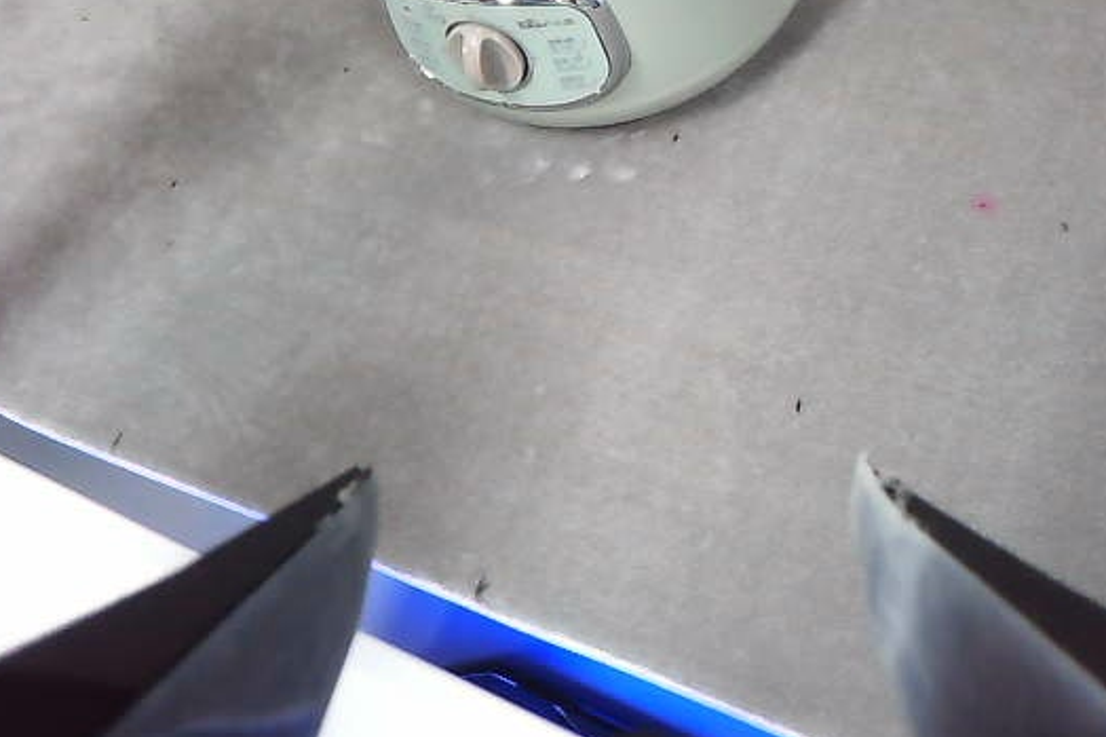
- Quick question, how long is the knob? No need to be exact.
- 40mm end to end.
- Find the real distance, not the image one, between the pot seen at (602, 15) and the knob seen at (490, 58). No need to be exact.
- I'd say 57mm.
- Find the depth of the knob. No need to be exact.
- Its depth is about 437mm.
- Work out how far the pot is from the camera's viewpoint. No need to be exact.
- The pot sits about 419mm away.
